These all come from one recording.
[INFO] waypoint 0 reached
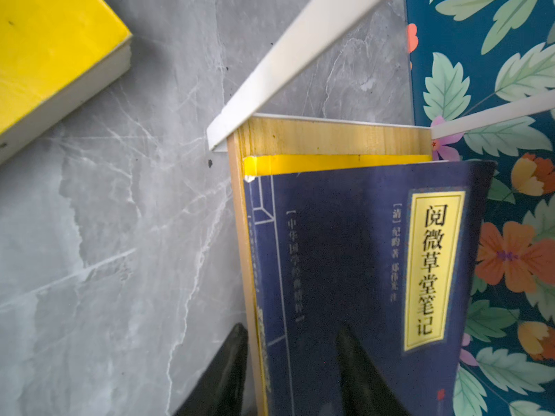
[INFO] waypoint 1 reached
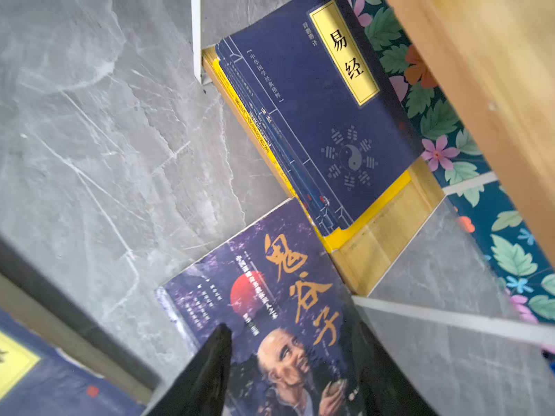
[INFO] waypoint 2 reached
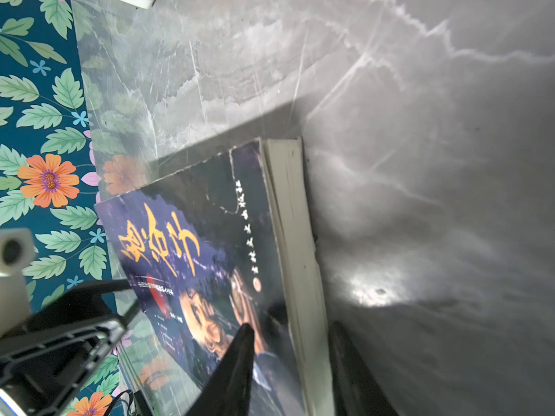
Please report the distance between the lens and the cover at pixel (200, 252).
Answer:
about 0.122 m
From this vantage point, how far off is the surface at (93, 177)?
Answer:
about 0.570 m
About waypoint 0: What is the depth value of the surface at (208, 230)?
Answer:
about 0.146 m
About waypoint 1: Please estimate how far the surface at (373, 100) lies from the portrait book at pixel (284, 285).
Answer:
about 0.192 m
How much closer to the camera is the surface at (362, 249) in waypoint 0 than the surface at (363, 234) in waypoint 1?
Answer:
0.142 m
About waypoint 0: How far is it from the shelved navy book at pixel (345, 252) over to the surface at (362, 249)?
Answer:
about 0.010 m
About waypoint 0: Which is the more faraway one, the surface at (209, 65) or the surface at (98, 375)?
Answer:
the surface at (209, 65)
